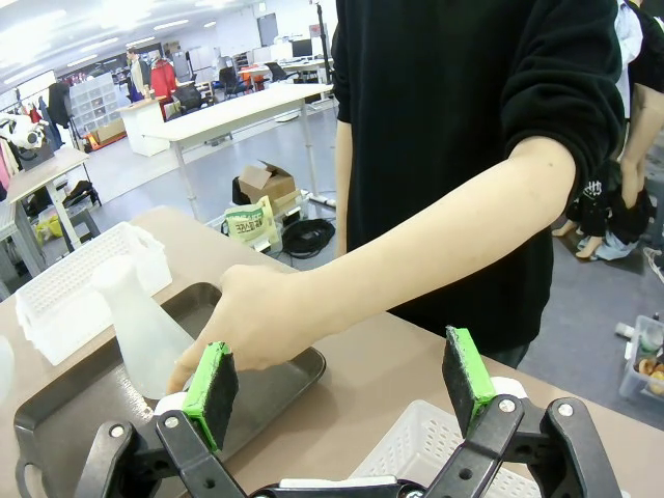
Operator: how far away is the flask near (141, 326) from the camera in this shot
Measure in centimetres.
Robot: 36.7 cm
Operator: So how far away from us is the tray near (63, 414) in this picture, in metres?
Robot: 0.392 m
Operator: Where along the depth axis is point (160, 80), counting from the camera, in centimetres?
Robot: 483.2 cm
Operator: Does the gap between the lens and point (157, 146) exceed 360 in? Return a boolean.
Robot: false
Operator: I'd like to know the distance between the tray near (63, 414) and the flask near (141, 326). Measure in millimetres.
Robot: 220 mm
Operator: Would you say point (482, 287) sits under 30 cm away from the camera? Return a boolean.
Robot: false
